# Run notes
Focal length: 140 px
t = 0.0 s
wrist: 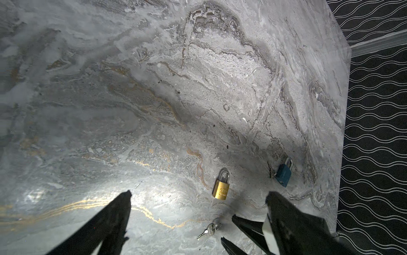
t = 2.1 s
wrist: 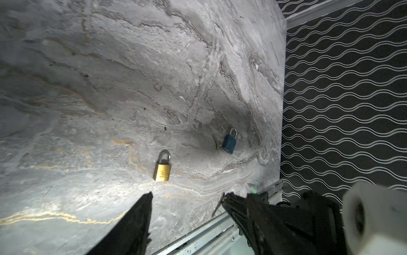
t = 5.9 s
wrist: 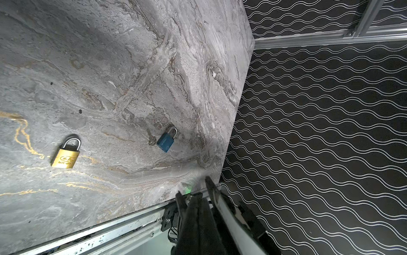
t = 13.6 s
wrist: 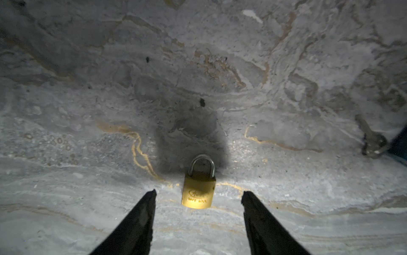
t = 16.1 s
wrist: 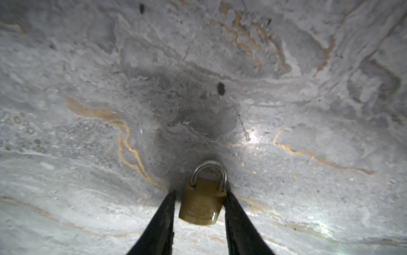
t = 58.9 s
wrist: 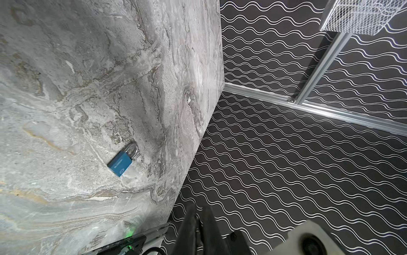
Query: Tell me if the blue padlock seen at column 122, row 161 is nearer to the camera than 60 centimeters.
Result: yes
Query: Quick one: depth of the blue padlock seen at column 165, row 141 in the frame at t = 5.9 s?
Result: 35.0 centimeters
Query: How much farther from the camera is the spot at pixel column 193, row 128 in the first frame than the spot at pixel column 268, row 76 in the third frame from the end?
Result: 10.8 centimeters
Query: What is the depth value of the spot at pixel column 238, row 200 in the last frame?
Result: 60.8 centimeters
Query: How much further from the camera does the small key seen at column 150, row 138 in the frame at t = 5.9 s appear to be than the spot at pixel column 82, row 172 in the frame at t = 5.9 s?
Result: 9.2 centimeters
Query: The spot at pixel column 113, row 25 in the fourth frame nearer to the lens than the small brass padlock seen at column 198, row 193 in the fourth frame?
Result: yes
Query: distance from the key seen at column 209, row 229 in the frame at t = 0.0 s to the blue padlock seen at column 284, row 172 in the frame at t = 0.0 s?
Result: 20.4 centimeters
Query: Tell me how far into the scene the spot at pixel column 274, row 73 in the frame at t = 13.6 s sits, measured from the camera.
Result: 10.2 centimeters
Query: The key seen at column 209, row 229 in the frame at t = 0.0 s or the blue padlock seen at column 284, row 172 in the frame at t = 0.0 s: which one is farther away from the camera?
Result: the blue padlock
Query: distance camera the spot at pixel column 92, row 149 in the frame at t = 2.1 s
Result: 17.0 centimeters
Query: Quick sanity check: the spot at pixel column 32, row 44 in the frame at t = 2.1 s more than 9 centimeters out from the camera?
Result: yes
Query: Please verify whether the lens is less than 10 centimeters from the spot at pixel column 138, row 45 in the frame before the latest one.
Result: yes
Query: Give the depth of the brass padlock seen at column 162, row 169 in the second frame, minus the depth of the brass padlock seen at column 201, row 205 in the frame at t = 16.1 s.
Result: 14.2 centimeters
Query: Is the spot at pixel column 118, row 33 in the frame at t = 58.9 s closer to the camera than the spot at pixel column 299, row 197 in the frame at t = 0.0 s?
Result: yes
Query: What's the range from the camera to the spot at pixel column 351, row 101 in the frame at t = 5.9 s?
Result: 53.1 centimeters
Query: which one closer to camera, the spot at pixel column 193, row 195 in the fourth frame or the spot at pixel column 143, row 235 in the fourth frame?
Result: the spot at pixel column 143, row 235 in the fourth frame
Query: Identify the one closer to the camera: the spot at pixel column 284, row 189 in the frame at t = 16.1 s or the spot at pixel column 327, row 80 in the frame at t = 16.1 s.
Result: the spot at pixel column 327, row 80 in the frame at t = 16.1 s
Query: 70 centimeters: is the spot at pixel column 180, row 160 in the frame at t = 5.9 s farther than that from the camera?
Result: no
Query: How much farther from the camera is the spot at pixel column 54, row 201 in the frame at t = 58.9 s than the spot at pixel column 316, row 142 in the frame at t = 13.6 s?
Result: 8.0 centimeters
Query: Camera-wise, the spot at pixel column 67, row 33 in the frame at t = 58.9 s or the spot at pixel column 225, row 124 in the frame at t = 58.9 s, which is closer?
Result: the spot at pixel column 67, row 33 in the frame at t = 58.9 s
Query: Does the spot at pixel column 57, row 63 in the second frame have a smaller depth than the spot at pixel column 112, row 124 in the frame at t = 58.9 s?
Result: yes
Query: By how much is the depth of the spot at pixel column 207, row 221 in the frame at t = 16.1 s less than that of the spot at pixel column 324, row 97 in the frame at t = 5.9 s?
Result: 49.6 centimeters
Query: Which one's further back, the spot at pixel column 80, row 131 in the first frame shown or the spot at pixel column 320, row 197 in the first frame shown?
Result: the spot at pixel column 320, row 197 in the first frame shown
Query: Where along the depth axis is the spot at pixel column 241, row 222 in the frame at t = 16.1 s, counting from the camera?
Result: 6.7 centimeters
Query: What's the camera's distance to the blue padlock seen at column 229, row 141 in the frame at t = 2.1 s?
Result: 34.9 centimeters
